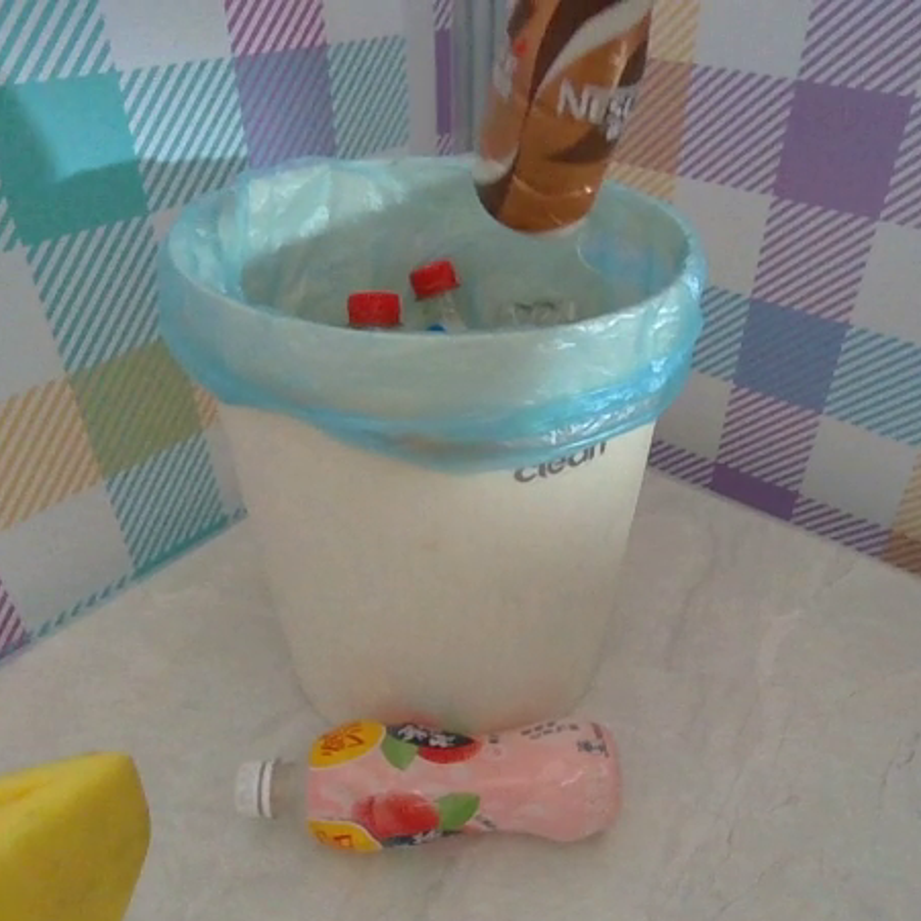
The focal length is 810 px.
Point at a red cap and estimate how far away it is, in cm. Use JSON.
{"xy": [370, 307], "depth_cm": 45.2}
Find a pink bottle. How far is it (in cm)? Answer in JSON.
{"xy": [378, 785], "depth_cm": 41.8}
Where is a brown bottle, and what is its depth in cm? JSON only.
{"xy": [570, 66], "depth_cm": 29.8}
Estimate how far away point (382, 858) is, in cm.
44.7
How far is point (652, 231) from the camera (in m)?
0.45
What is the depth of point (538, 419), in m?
0.33
